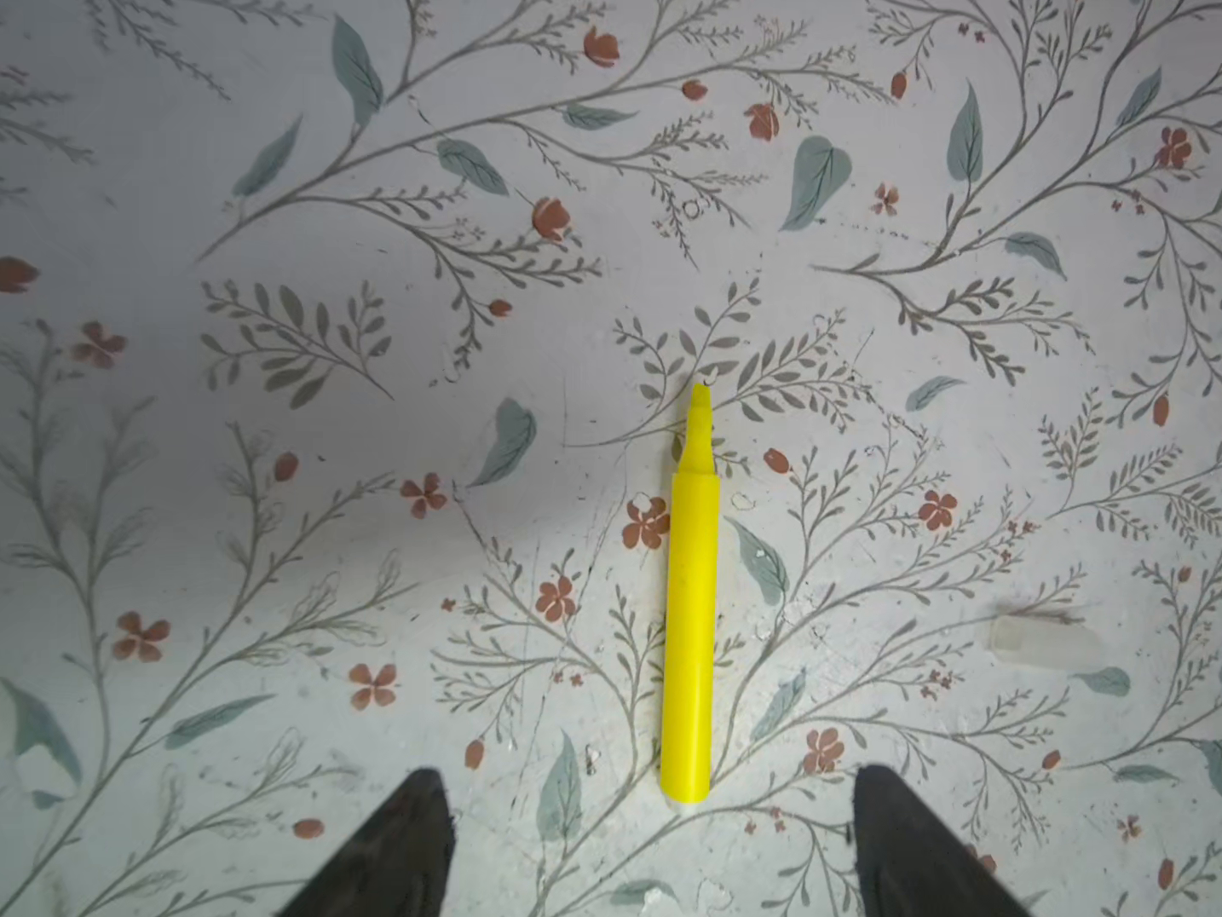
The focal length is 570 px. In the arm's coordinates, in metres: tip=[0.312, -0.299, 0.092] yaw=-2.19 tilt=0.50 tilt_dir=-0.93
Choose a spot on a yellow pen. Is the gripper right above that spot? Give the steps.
Yellow pen: at (696, 487)
Spot straight below the gripper: (604, 647)
Gap right in the image ≈ 0.027 m
Gap up in the image ≈ 0.047 m
Image right, in the arm's axes = (cos(yaw), sin(yaw)) = (cos(-2.19), sin(-2.19)) = (-0.580, -0.814)
Image up, in the arm's axes = (-sin(yaw), cos(yaw)) = (0.814, -0.580)
Move = gap right × image right + gap up × image up = 0.027 × (-0.580, -0.814) + 0.047 × (0.814, -0.580) = (0.023, -0.049) m
Goal = tip + move = (0.312, -0.299) + (0.023, -0.049) = (0.335, -0.348) m
Distance to move = √(0.023² + (-0.049)²) = 0.054 m
Lined up (within 0.02 m)? 0.054 ≥ 0.02, so no
